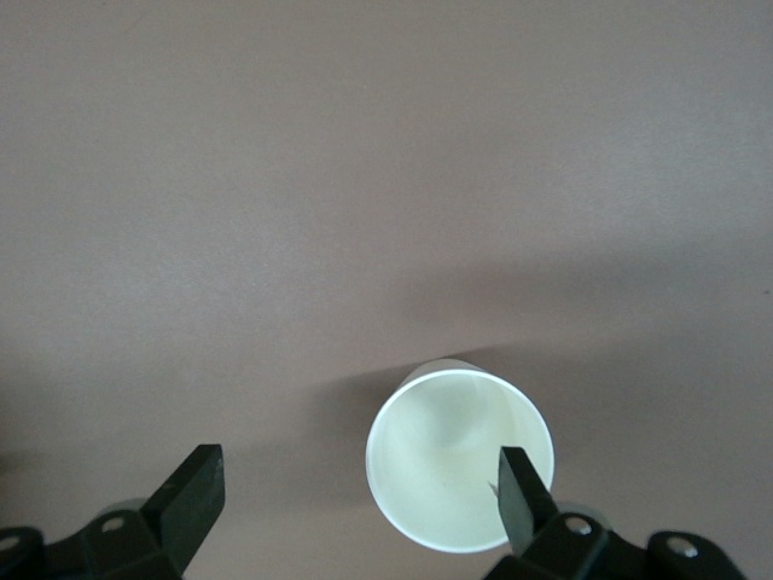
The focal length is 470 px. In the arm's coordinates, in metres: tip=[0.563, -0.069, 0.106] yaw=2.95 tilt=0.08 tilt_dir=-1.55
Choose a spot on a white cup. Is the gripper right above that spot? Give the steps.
White cup: pixel (439, 434)
Where the gripper would land: (368, 438)
Gap right in the picture ≈ 0.035 m
Gap up in the picture ≈ -0.020 m
Picture right, in the arm's axes = (cos(yaw), sin(yaw)) = (cos(2.95), sin(2.95)) = (-0.982, 0.190)
Picture up, in the arm's axes = (-sin(yaw), cos(yaw)) = (-0.190, -0.982)
Move = gap right * picture right + gap up * picture up = 0.035 * (-0.982, 0.190) + (-0.020) * (-0.190, -0.982) = (-0.031, 0.026) m
Target = tip + move = (0.563, -0.069) + (-0.031, 0.026) = (0.532, -0.043) m
Length of the move = sqrt((-0.031)^2 + 0.026^2) = 0.040 m
Lined up (within 0.02 m)? 0.040 >= 0.02, so no
